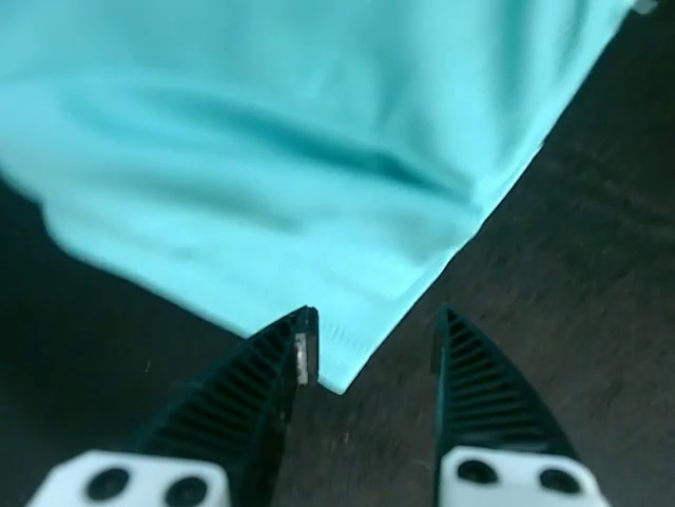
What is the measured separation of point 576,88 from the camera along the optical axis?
13.4 cm

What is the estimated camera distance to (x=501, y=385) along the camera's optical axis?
9.7 centimetres

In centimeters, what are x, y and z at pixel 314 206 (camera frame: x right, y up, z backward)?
(-1.1, 1.5, -15.1)

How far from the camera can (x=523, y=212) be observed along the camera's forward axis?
5.90 inches

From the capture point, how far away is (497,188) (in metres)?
0.145

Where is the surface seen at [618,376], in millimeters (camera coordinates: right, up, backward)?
(100, -46, -177)

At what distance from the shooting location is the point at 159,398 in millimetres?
187

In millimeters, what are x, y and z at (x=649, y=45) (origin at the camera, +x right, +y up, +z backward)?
(82, 57, -129)

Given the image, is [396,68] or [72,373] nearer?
[396,68]

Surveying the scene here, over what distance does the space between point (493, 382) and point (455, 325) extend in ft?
0.071

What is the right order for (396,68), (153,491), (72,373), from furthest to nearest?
1. (72,373)
2. (396,68)
3. (153,491)

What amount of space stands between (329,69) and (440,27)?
0.105 feet

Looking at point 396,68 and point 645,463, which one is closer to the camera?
point 396,68

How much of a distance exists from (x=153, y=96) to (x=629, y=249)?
154mm

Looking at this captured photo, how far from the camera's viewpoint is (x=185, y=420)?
88 mm

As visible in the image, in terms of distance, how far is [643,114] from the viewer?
137mm

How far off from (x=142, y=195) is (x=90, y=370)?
7.8 cm

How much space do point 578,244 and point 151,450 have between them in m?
0.135

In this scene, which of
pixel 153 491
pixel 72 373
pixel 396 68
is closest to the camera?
pixel 153 491

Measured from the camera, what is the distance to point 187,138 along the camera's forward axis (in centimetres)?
14.3

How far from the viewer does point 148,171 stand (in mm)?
146

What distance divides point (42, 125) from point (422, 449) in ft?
0.584
